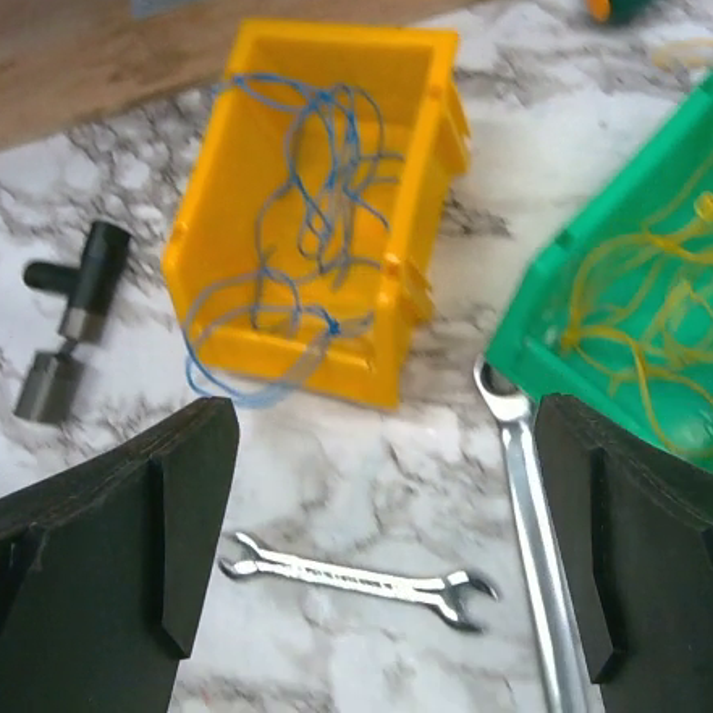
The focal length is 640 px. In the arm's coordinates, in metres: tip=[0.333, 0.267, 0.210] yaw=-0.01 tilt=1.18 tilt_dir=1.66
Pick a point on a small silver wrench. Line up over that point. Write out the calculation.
Small silver wrench: at (435, 592)
Going straight down, the gripper lands at: (487, 470)
Gap right in the image ≈ -0.028 m
Gap up in the image ≈ -0.058 m
Image right, in the arm's axes = (cos(yaw), sin(yaw)) = (cos(-0.01), sin(-0.01)) = (1.000, -0.010)
Image up, in the arm's axes = (-sin(yaw), cos(yaw)) = (0.010, 1.000)
Move = gap right * image right + gap up * image up = -0.028 * (1.000, -0.010) + (-0.058) * (0.010, 1.000) = (-0.029, -0.058) m
Goal = tip + move = (0.333, 0.267) + (-0.029, -0.058) = (0.304, 0.209) m
Length of the move = sqrt((-0.029)^2 + (-0.058)^2) = 0.065 m
Lined up to begin with (within 0.02 m)? 0.065 >= 0.02, so no
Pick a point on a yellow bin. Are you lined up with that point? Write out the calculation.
Yellow bin: at (400, 65)
Going straight down, the gripper lands at: (487, 470)
Gap right in the image ≈ -0.026 m
Gap up in the image ≈ 0.196 m
Image right, in the arm's axes = (cos(yaw), sin(yaw)) = (cos(-0.01), sin(-0.01)) = (1.000, -0.010)
Image up, in the arm's axes = (-sin(yaw), cos(yaw)) = (0.010, 1.000)
Move = gap right * image right + gap up * image up = -0.026 * (1.000, -0.010) + 0.196 * (0.010, 1.000) = (-0.024, 0.196) m
Goal = tip + move = (0.333, 0.267) + (-0.024, 0.196) = (0.309, 0.463) m
Length of the move = sqrt((-0.024)^2 + 0.196^2) = 0.197 m
Lined up (within 0.02 m)? 0.197 >= 0.02, so no
